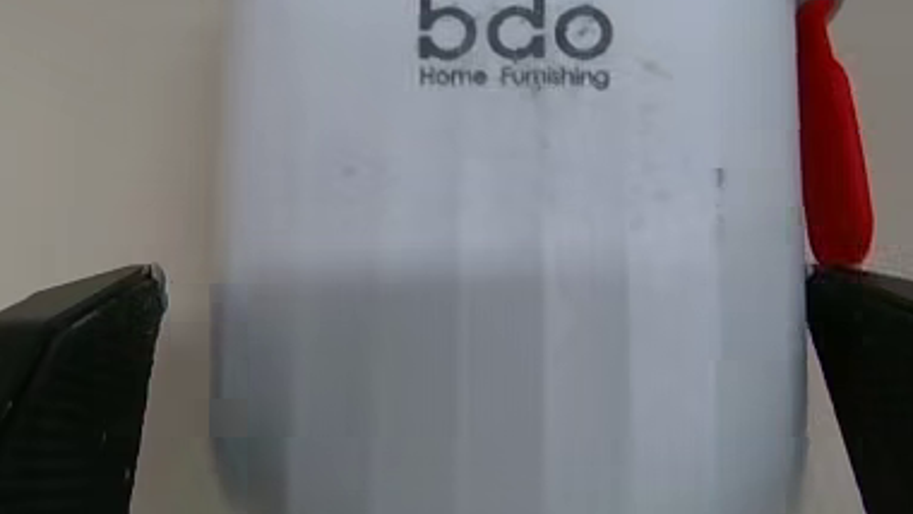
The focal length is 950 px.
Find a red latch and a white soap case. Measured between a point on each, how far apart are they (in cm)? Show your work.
Red latch: at (832, 164), depth ≈ 10.5 cm
White soap case: at (512, 342), depth ≈ 8.7 cm
Gap in the image plane ≈ 4.2 cm
Depth gap = 10.5 - 8.7 = 1.8 cm
Total distance = √(gap in the image plane² + depth gap²) = √(4.2² + 1.8²) = 4.6 cm
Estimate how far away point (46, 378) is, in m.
0.072
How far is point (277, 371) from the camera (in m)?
0.090
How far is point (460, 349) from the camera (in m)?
0.087
